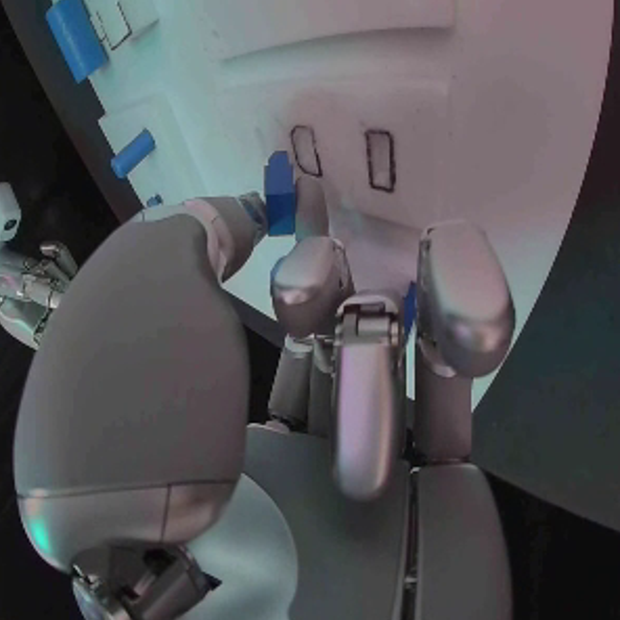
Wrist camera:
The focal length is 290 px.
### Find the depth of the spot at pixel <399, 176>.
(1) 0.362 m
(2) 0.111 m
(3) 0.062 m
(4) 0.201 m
2

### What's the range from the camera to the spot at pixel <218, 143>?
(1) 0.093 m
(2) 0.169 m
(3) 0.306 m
2

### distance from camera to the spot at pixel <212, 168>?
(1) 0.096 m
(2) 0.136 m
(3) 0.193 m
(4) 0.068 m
3

